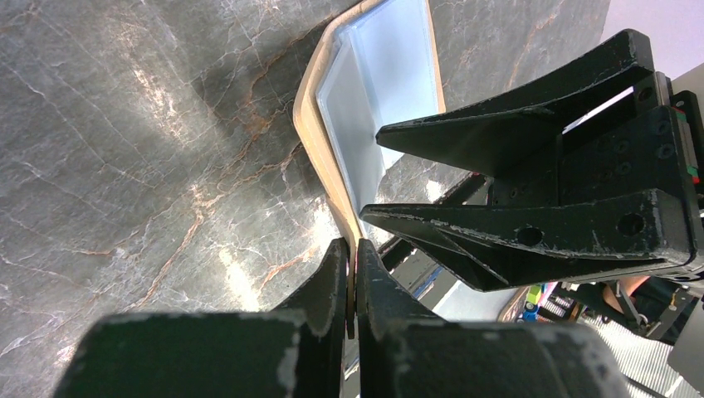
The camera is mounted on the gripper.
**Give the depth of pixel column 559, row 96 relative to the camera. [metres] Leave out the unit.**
0.153

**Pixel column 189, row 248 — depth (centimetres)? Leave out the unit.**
16.4

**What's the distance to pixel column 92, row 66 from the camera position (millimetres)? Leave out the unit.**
116

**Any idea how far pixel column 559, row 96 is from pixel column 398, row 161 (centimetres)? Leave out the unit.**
12.5

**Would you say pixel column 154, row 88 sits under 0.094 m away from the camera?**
no

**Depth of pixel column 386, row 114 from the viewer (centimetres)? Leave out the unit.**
22.1

